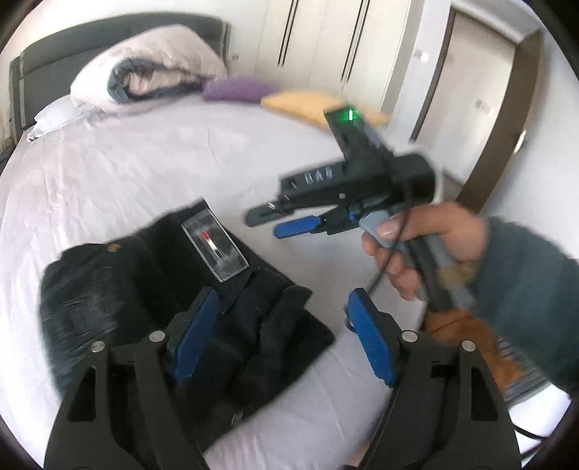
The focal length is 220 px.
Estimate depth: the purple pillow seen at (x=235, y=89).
38.3 in.

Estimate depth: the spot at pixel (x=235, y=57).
76.5 in.

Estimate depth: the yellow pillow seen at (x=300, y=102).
35.0 in.

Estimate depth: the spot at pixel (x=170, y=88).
34.1 in.

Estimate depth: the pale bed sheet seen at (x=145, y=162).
18.8 in.

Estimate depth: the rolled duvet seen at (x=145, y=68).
26.7 in.

